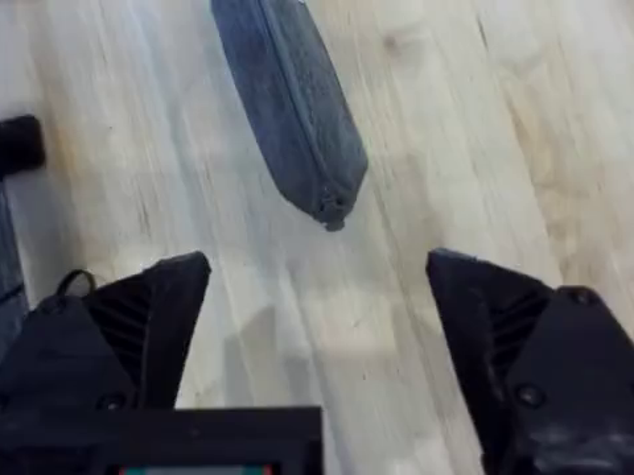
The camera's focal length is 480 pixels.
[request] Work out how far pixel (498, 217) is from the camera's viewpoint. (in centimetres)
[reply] Approximately 42.2 cm.
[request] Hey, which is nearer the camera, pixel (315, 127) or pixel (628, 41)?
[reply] That's pixel (315, 127).
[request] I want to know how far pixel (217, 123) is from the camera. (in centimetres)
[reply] The depth is 43.0 cm.
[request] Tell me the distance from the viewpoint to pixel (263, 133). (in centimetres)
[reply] Around 39.2 cm.
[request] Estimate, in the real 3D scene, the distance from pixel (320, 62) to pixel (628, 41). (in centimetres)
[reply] Around 29.3 cm.
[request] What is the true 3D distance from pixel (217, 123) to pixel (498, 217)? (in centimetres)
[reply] Looks like 26.2 cm.
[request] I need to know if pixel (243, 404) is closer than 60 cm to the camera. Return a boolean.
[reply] true
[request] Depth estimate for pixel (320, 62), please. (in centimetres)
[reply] Roughly 36.8 cm.
